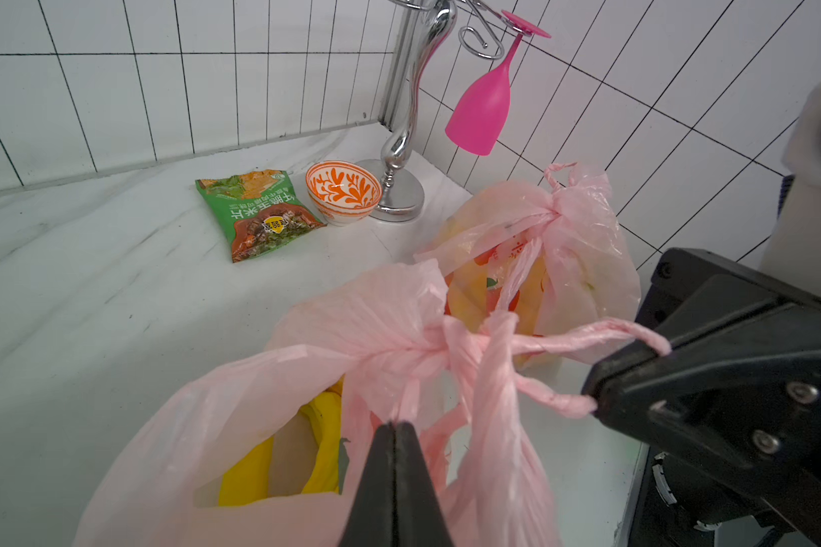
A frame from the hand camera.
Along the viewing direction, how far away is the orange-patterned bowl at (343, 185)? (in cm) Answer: The depth is 54.6 cm.
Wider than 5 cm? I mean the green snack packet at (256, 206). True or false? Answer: true
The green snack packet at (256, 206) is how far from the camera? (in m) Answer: It's 0.462 m away.
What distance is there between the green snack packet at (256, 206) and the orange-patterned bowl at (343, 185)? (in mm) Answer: It comes to 144 mm.
